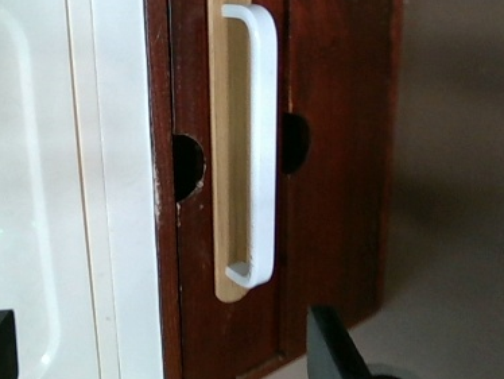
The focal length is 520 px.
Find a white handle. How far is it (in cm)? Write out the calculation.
Location: (251, 273)
Edges: (249, 4), (252, 286)
Size in the image = √((252 − 249)² + (286 − 4)²) = 282 px
Actual size ≈ 16.7 cm
Distance = focal length × actual size / size in the image = 520 × 16.7 / 282 = 30.8 cm
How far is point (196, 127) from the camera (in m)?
0.301
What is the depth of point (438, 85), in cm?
36.0
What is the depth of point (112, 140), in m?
0.275
